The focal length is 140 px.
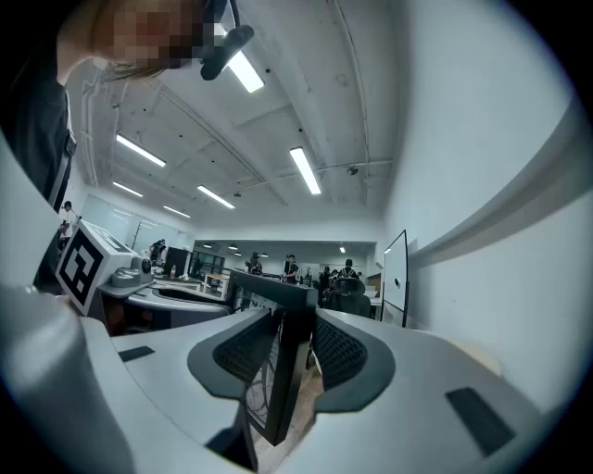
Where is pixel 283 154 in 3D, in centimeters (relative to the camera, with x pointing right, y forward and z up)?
(-24.0, 256.0, 170.4)

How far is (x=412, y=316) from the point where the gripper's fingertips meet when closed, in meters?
2.247

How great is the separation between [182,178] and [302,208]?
395.5 cm

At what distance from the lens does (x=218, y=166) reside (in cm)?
305.1

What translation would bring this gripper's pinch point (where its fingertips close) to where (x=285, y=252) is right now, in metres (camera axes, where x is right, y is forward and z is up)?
(-0.342, 5.183, -0.475)

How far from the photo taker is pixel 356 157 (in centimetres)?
224.4

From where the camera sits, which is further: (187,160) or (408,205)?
(187,160)

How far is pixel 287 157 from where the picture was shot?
2.642 metres

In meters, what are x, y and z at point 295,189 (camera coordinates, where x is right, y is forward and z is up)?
(0.003, 3.703, 1.351)

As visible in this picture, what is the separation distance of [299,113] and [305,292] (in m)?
2.283

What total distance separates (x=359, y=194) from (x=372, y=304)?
2.556 m

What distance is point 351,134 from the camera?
5.982 ft

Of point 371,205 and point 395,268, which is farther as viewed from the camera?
point 371,205

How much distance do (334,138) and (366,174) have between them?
0.861m

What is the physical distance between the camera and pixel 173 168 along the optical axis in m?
2.988

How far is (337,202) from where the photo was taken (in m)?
3.722

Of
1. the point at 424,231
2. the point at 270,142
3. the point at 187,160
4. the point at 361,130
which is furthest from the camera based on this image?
the point at 187,160

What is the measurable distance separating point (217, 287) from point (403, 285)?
193.82 inches

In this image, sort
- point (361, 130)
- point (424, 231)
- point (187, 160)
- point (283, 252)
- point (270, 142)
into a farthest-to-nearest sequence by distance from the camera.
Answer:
point (283, 252), point (187, 160), point (270, 142), point (361, 130), point (424, 231)

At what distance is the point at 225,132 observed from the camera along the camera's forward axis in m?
2.046

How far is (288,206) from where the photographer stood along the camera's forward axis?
14.473 feet

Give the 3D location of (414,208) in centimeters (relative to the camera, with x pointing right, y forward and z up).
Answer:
(136.4, 129.0, 34.0)

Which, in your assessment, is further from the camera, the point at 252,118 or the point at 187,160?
the point at 187,160

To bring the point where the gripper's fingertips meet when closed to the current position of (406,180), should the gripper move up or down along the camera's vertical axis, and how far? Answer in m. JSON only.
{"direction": "up", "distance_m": 0.811}

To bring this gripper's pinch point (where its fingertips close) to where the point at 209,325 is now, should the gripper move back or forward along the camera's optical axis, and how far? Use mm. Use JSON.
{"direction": "back", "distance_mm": 42}

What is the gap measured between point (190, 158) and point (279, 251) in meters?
4.156

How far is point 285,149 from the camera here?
243.9 cm
